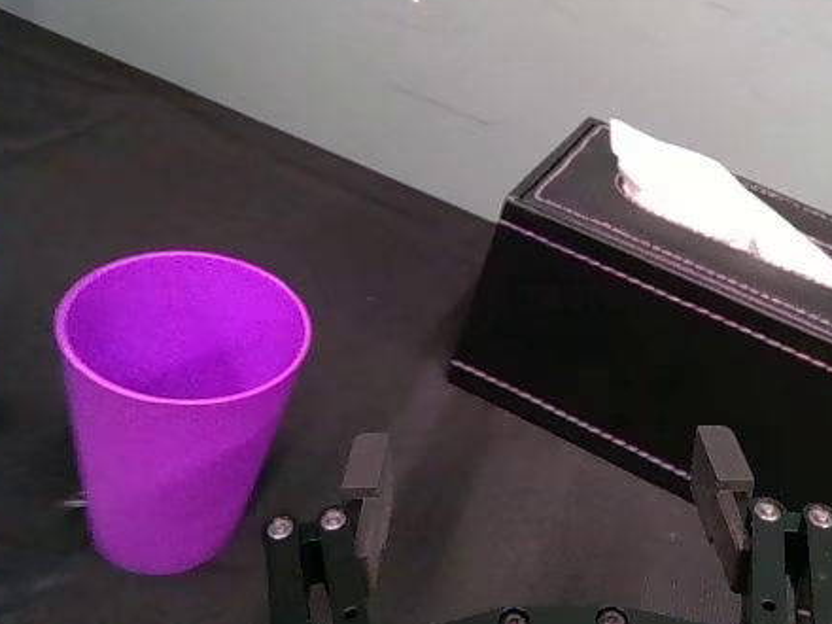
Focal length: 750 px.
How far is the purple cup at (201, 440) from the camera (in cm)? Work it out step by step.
True size ≈ 9.3 cm
Opposite edges: (170, 251), (220, 550)
Apparent size = √((220 − 170)² + (550 − 251)²) = 303 px
Depth = focal length × true size / apparent size = 750 × 9.3 / 303 = 23.0 cm
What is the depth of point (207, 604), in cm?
21.9
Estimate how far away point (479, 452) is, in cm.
30.0
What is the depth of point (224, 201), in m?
0.404
